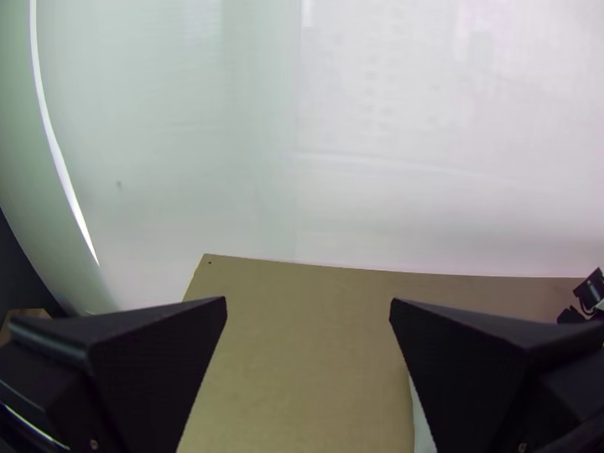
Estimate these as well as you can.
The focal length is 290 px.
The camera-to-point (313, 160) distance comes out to 20 in.
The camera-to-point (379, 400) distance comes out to 15 in.
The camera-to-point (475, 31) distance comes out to 13 in.
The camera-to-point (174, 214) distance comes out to 23 in.
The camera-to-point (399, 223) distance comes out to 22 in.
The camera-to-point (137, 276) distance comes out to 29 in.
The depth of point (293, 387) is 16 in.
